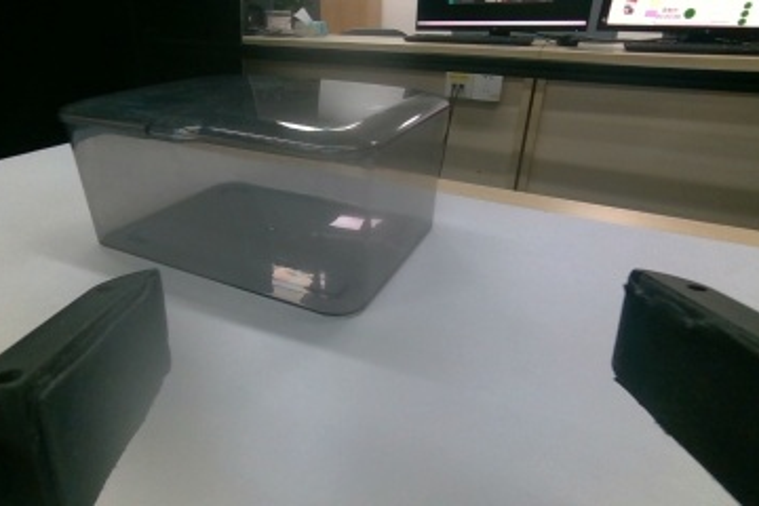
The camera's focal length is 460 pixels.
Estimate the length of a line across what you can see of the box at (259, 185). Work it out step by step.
Real size ≈ 25.6 cm
Edge pixels: (76, 159), (433, 210)
Size in pixels = √((433 − 76)² + (210 − 159)²) = 361 px
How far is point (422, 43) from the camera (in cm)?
151.4
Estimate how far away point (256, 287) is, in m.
0.287
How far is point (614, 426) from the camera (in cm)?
20.0
